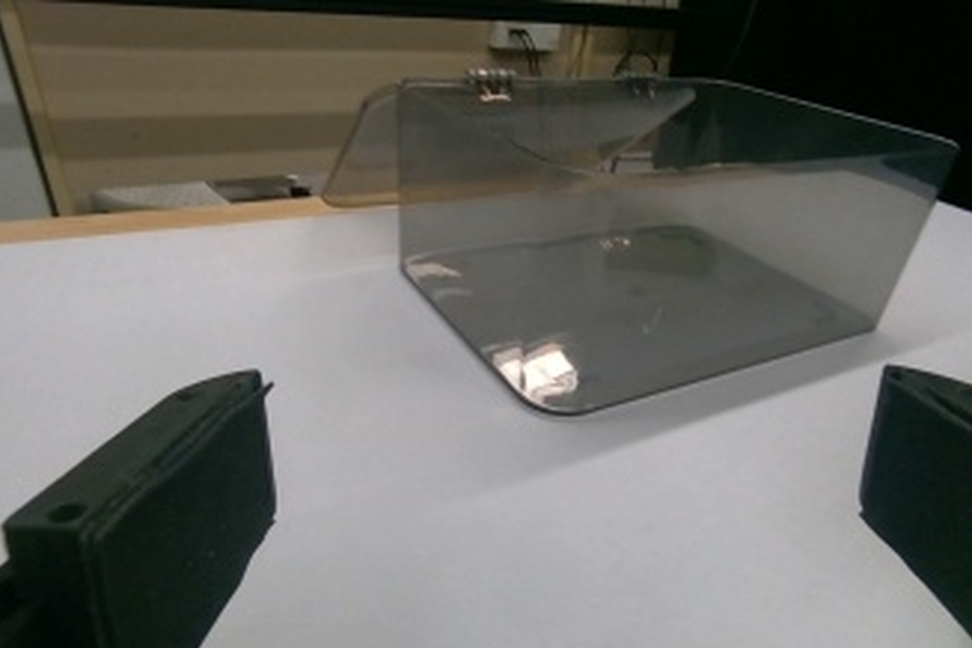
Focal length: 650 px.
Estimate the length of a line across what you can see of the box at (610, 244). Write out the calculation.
Physical size: about 25.5 cm
Endpoints: (401, 237), (909, 256)
Size in the image = sqrt((909 - 401)^2 + (256 - 237)^2) = 508 px
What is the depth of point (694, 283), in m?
0.25
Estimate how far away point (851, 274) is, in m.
0.30
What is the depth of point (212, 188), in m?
1.33
